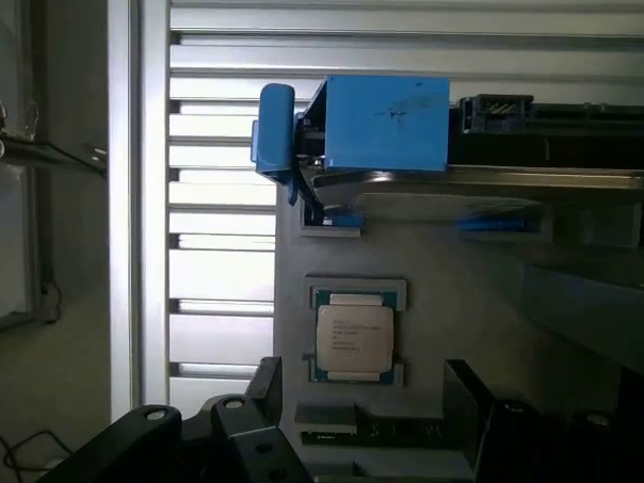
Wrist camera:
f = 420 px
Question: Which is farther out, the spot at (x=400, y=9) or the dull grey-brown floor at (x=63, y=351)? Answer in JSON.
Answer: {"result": "dull grey-brown floor at (x=63, y=351)"}

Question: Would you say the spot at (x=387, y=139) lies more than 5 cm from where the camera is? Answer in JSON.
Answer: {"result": true}

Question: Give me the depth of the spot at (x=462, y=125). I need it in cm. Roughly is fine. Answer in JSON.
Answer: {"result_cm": 9}

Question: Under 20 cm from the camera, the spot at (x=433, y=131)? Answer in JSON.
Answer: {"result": true}

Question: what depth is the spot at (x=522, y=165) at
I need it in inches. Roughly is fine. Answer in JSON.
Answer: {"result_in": 4}

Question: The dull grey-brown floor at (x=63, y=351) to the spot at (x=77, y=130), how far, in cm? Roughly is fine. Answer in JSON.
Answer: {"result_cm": 58}

